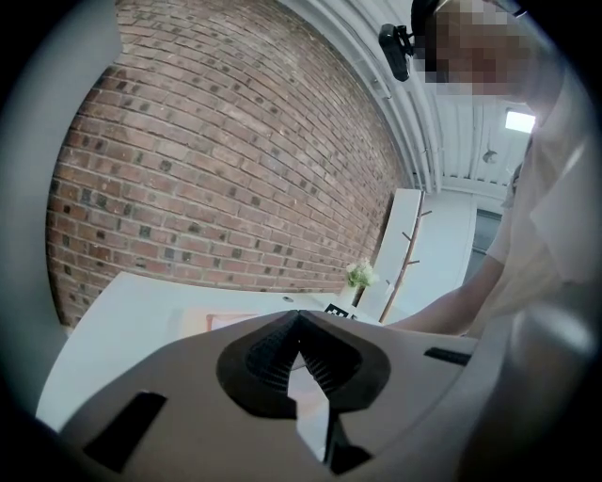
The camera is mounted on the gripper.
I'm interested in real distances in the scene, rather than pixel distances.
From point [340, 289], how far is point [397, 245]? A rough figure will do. The estimated distance from point [397, 245] to point [340, 289] is 29 in.
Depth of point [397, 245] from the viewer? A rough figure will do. The camera sees point [397, 245] at a depth of 49 in.
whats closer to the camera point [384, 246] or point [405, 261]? From the camera's viewpoint, the closer of point [384, 246] and point [405, 261] is point [405, 261].
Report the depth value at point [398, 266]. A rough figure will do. Judging by eye, point [398, 266] is 47 in from the camera.
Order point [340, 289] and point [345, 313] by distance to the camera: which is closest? Comparing point [340, 289] and point [345, 313], the smaller distance from the camera belongs to point [345, 313].
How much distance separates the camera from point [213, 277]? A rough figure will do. Measured from the camera, point [213, 277] is 21 in away.
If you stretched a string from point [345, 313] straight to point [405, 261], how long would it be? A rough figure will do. The actual distance between point [345, 313] and point [405, 261] is close to 38 in.
